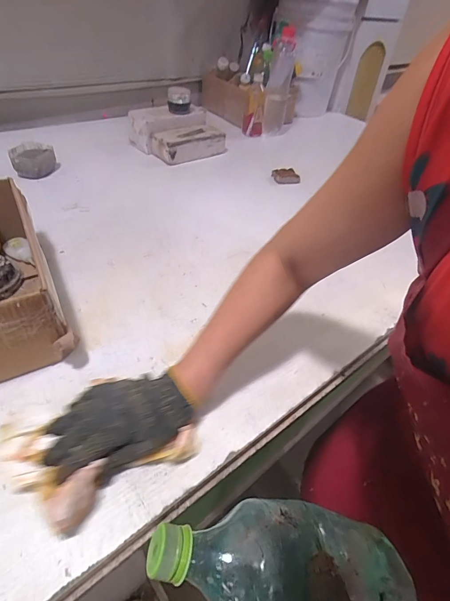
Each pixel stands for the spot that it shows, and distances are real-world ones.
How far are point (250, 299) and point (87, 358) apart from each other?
24.8 centimetres

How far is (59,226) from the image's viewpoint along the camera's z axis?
68.6cm

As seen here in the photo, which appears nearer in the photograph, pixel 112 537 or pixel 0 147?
pixel 112 537

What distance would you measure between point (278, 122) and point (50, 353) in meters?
1.11

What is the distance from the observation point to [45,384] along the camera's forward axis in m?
0.43

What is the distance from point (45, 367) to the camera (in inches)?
17.69

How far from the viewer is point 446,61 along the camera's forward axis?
7.03 inches

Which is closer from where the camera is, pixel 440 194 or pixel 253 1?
pixel 440 194

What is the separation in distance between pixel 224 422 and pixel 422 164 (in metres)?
0.34

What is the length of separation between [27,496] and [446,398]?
15.54 inches

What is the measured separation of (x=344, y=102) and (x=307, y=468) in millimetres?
1539

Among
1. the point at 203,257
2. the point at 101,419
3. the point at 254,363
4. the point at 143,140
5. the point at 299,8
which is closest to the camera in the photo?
the point at 101,419

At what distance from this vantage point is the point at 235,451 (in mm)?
392

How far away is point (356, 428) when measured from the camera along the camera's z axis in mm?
591

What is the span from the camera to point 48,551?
312 mm

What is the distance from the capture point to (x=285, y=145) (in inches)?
48.53

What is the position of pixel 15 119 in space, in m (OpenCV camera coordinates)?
(-0.685, -0.590, 1.090)

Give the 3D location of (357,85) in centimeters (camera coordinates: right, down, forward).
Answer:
(60.3, -97.4, 151.4)

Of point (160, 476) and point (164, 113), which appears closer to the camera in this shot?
point (160, 476)

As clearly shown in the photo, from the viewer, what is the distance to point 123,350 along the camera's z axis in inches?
18.89

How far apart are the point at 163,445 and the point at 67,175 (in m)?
0.77

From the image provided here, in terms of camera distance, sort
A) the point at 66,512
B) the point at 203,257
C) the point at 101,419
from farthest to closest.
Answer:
the point at 203,257
the point at 101,419
the point at 66,512

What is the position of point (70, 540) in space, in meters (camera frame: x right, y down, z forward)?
(-0.148, 0.229, 0.319)
